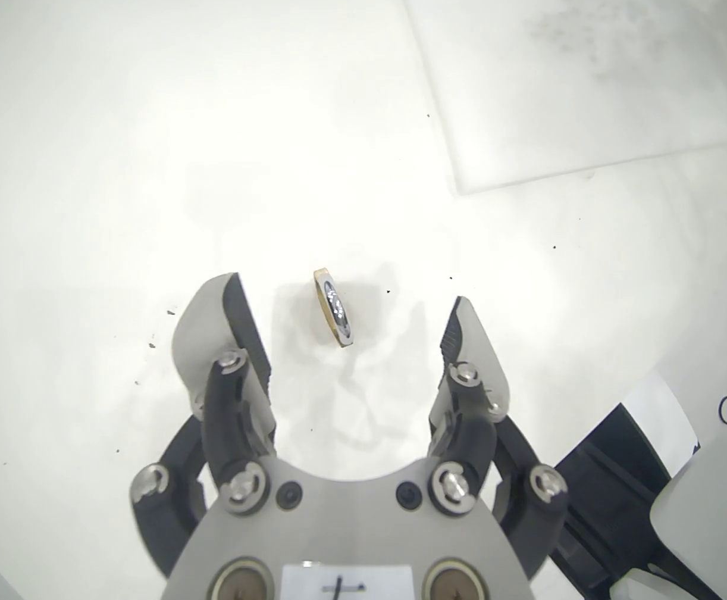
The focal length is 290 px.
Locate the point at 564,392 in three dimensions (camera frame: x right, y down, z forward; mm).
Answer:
(150, 69, 210)

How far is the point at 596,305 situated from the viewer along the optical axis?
0.212 m

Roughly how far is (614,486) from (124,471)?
2.669 feet

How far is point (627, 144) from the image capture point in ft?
0.699

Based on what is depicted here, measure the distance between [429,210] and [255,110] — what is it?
133mm

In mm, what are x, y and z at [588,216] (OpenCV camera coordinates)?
(169, -63, 210)

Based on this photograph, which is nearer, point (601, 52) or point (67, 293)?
point (67, 293)

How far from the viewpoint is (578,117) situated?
20.7cm

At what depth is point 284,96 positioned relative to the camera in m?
0.182

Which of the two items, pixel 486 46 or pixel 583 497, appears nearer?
pixel 486 46

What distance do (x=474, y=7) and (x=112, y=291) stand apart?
0.324 metres

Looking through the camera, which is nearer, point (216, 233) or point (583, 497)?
point (216, 233)

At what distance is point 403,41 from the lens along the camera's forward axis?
0.628 ft

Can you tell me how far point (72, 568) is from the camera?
16.5 centimetres

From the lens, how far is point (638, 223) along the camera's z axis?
216mm

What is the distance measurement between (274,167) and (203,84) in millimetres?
73

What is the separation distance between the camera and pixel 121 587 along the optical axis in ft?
0.559

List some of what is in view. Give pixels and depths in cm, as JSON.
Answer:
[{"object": "small brass padlock", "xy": [334, 316], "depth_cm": 16.3}]
